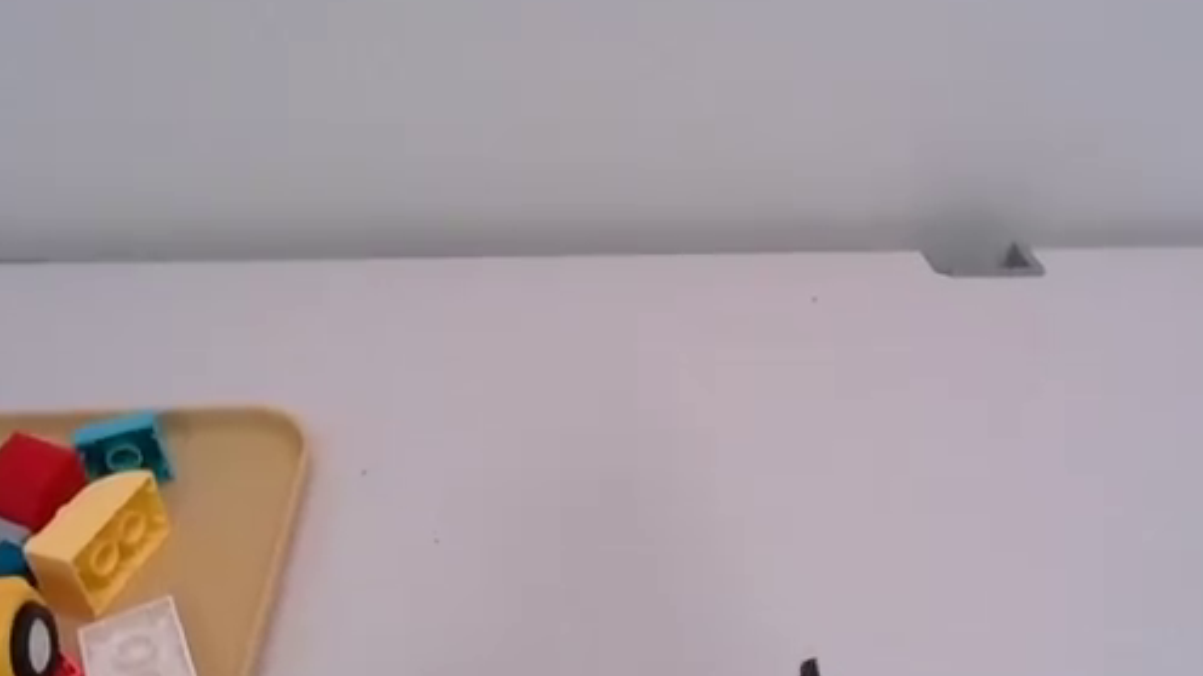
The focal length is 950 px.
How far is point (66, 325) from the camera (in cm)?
49.6
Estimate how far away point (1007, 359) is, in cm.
48.5
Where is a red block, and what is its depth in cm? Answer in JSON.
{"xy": [30, 476], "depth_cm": 36.5}
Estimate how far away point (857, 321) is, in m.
0.51
